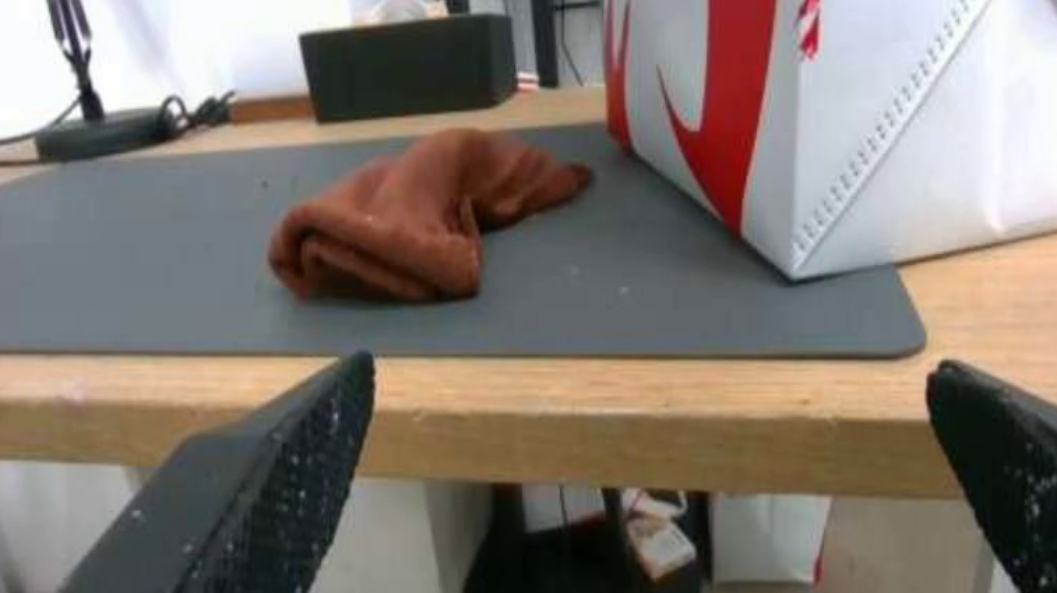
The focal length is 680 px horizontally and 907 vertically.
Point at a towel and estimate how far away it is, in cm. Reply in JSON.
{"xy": [395, 229], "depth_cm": 29.3}
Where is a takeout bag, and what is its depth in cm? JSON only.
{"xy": [890, 52], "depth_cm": 27.0}
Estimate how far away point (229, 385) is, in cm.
26.2
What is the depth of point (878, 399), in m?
0.213
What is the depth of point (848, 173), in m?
0.279
